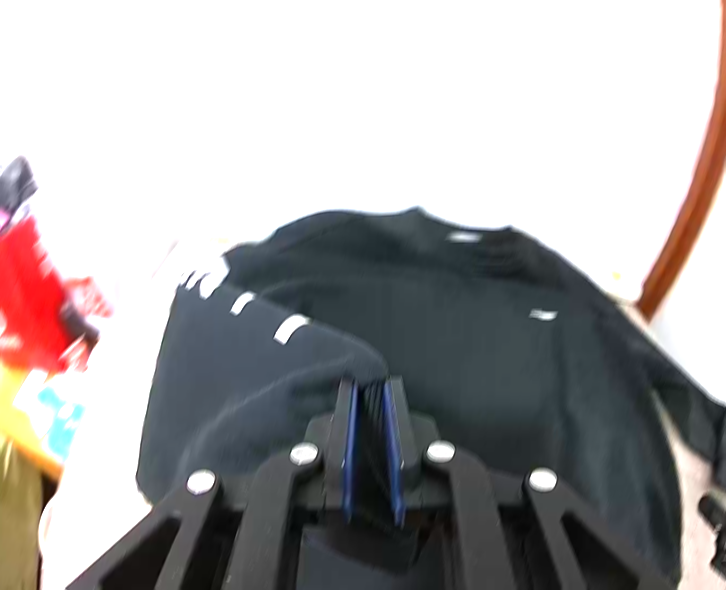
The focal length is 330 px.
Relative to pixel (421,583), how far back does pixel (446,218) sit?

Around 0.327 m

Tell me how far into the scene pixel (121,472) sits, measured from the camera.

Around 0.184 m

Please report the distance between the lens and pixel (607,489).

Around 0.189 m

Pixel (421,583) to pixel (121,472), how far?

Around 0.230 m

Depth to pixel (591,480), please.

Around 0.194 m

